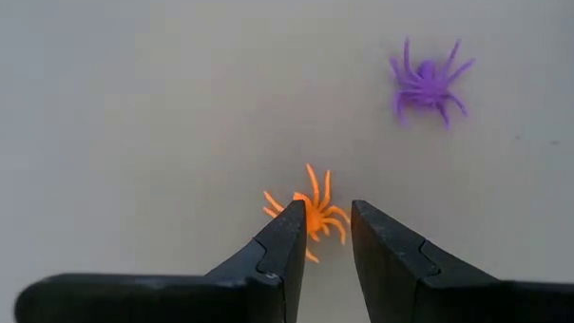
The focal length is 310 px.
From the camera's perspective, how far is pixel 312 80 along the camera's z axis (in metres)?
0.109

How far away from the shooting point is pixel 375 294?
78 mm

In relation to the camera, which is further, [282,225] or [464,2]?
[464,2]

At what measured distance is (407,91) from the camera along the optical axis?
0.349 ft

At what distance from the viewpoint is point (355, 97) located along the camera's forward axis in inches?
4.24

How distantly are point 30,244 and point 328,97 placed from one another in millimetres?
123

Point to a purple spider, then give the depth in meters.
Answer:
[427, 81], 0.106 meters

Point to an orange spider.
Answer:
(312, 214)

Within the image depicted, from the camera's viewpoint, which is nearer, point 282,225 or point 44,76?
point 282,225

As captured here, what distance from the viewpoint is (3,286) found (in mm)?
115

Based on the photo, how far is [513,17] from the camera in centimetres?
10.4

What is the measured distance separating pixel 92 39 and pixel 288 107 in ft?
0.256

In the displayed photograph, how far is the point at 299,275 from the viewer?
8.7cm

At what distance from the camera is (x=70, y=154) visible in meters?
0.114

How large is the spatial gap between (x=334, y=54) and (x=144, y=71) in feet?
0.229

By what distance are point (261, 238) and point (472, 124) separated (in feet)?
0.269

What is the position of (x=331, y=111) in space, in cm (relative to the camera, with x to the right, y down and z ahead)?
(1.6, -1.8, 10.8)

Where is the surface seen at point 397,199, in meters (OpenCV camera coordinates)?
(0.038, 0.013, 0.105)
